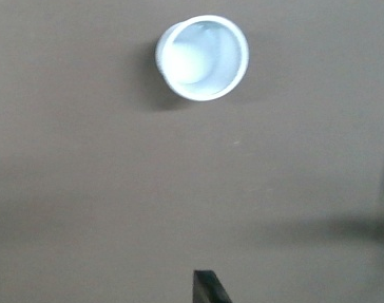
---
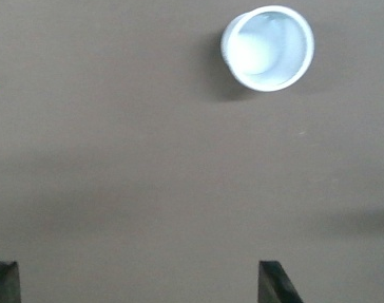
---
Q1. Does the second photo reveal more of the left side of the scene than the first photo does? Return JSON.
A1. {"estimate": "yes"}

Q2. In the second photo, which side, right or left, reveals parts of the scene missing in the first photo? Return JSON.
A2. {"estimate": "left"}

